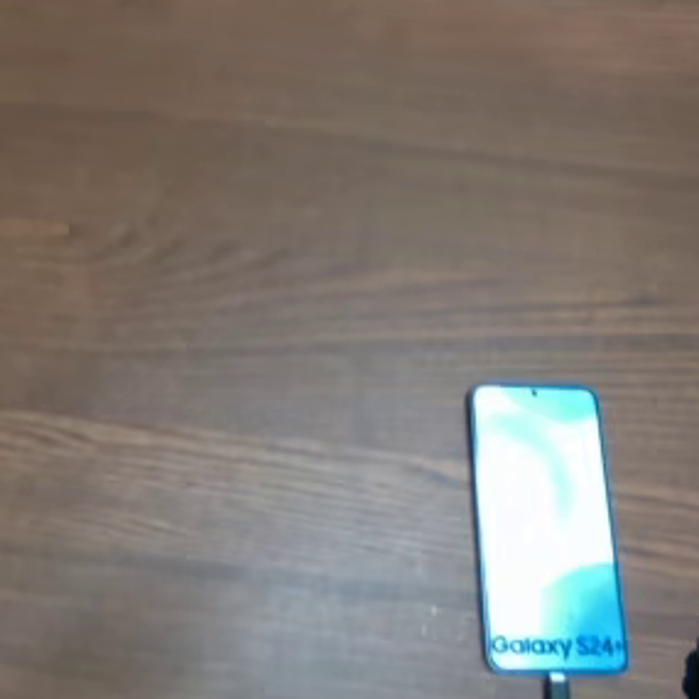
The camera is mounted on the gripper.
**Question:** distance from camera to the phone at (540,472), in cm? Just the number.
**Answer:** 45.4

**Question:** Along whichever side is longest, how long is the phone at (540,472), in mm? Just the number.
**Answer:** 158

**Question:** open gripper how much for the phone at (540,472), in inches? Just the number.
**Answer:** 3.1

